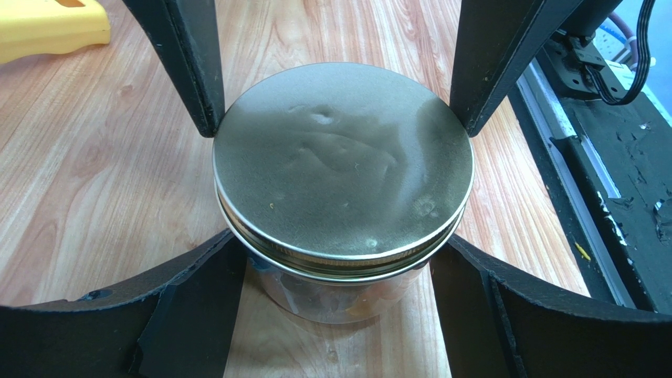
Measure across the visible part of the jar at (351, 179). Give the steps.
Real size ≈ 7.8 cm
Edges: (242, 242), (457, 119)
Apparent size = √((457 − 242)² + (242 − 119)²) = 248 px
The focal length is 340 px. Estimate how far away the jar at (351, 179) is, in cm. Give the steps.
Depth = focal length × real size ÷ apparent size = 340 × 7.8 ÷ 248 = 10.7 cm
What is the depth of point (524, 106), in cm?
30.5
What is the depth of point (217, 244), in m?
0.116
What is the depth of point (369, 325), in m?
0.149
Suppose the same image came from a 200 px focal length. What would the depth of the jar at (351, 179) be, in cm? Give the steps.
Depth = focal length × real size ÷ apparent size = 200 × 7.8 ÷ 248 = 6.3 cm
